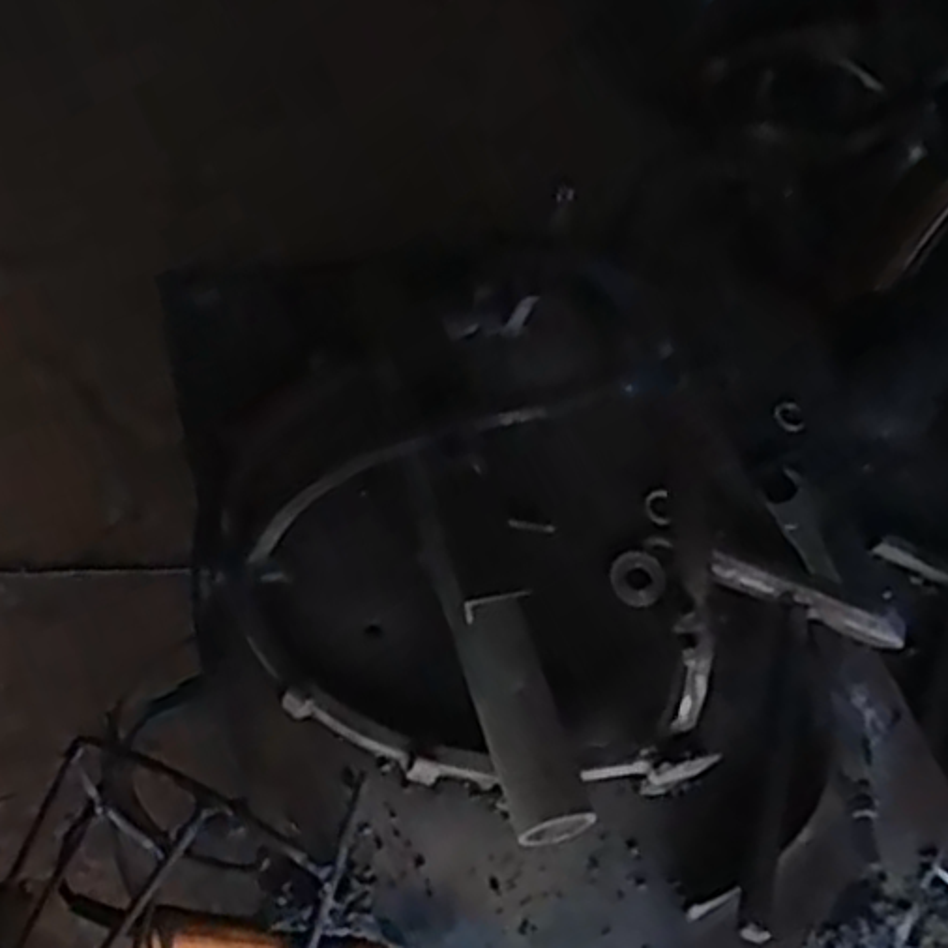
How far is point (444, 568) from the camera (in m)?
0.431
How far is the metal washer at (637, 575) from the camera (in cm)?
57.0
